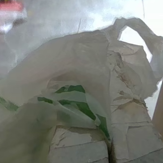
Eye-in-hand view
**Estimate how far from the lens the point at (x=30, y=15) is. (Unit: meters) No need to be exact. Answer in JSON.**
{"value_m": 1.62}

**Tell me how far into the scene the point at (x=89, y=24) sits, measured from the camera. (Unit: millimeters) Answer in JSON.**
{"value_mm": 1514}

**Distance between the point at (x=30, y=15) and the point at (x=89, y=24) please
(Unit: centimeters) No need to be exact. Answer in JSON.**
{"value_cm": 42}

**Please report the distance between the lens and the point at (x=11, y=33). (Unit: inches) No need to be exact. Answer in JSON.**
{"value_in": 58}

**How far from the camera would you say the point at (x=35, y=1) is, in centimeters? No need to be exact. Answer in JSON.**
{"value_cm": 176}

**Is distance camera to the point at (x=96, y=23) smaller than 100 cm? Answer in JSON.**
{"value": false}

